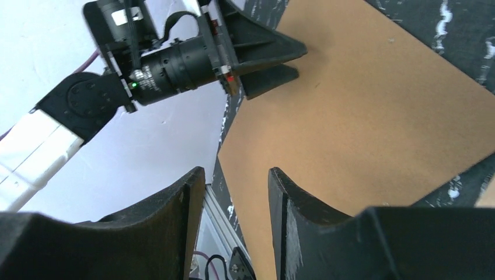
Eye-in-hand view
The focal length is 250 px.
### Which way, and how far, should the hand shift sideways to be centered on the brown board @ (x=375, y=128), in centimetres?
right 13.4

### Determine if the end effector, advanced 6.4 centimetres along its pointing direction, would still be short of the brown board @ (x=375, y=128).
Yes.

